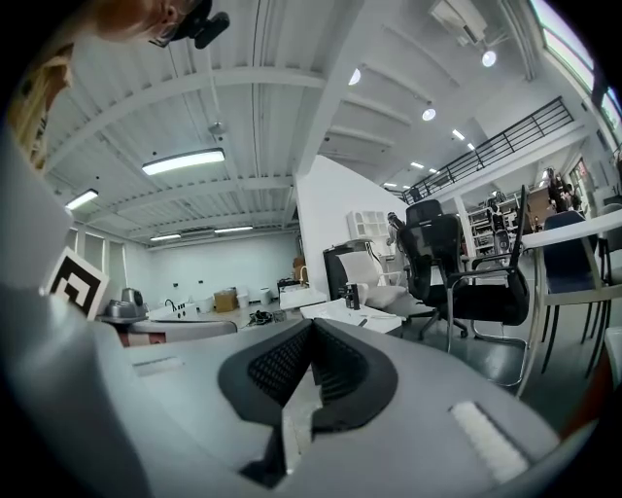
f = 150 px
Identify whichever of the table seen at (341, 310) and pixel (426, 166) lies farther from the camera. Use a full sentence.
Ranking the table seen at (341, 310) and pixel (426, 166) by depth, the farther comes out as pixel (426, 166).

